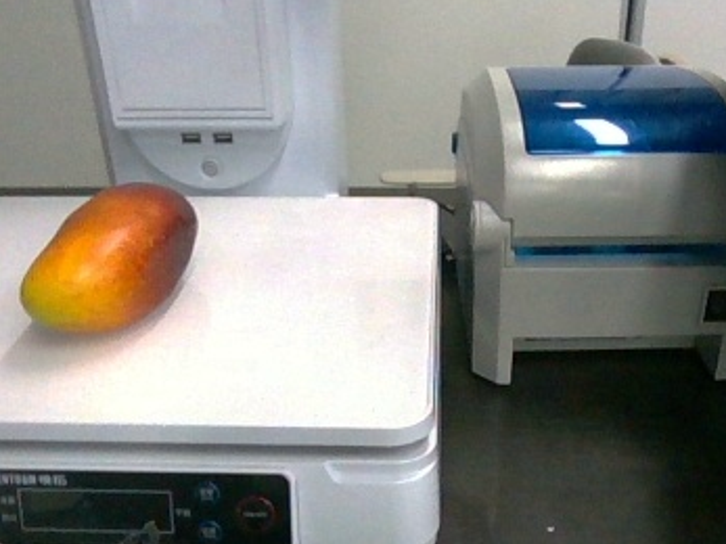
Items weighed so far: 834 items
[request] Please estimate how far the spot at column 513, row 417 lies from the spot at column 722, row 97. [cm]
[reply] 22.6 cm
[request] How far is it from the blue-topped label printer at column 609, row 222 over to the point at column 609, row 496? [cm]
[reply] 15.6 cm
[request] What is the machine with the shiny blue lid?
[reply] It looks like a label printer.
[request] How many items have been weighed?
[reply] 834 items
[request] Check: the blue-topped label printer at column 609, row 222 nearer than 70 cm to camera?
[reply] Yes
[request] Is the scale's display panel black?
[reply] Yes, it is.
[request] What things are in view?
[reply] Mango, scale, label printer, wall, dark tabletop
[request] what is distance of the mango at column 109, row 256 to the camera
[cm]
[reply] 40.4 cm
